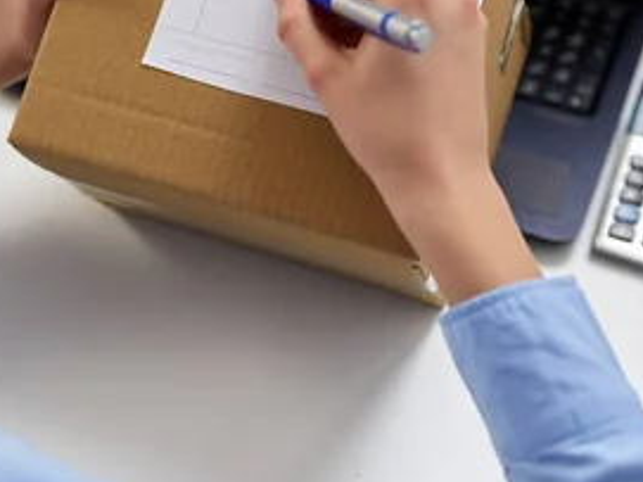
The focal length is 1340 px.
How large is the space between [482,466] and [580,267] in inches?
5.6

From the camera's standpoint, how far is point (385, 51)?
0.61m

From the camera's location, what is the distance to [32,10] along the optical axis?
2.28 feet

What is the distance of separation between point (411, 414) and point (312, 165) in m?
0.14

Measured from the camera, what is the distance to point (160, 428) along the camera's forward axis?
2.19 ft

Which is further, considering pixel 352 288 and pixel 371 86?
pixel 352 288

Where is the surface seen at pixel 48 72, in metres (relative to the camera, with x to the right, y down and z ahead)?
(-0.14, -0.08, 0.66)

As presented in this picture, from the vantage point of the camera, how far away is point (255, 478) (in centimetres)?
65

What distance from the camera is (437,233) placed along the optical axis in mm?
608

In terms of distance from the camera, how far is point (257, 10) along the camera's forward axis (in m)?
0.65

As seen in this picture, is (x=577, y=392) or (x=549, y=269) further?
(x=549, y=269)

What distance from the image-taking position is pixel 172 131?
2.12 ft

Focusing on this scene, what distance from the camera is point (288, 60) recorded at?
64 centimetres

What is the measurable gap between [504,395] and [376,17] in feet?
0.58

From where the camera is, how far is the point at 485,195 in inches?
24.6

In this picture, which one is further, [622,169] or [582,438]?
[622,169]

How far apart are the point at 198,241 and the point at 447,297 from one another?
0.18 meters

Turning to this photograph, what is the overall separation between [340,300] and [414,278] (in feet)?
0.21

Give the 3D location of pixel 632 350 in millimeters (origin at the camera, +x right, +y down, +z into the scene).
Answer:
(163, 57, 711)

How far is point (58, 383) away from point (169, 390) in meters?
0.06

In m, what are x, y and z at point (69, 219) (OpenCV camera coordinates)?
(-0.14, -0.01, 0.76)
